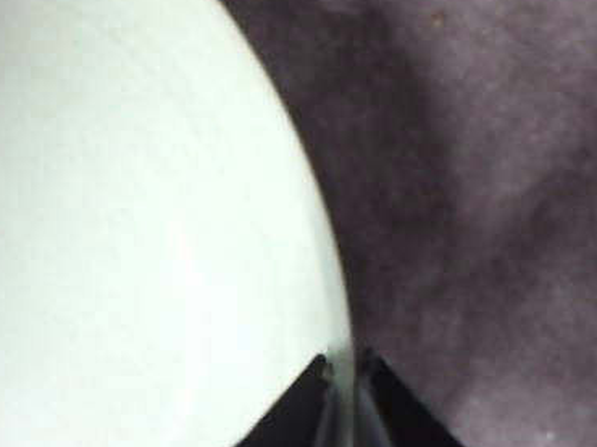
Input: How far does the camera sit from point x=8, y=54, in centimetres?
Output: Approx. 15.7 cm
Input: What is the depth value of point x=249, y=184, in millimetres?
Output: Approx. 142 mm
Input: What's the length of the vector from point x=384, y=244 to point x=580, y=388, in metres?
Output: Approx. 0.044 m
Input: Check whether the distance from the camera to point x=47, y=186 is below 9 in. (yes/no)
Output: Yes
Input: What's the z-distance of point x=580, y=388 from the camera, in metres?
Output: Approx. 0.129 m
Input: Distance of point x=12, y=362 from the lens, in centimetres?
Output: Approx. 17.1 cm
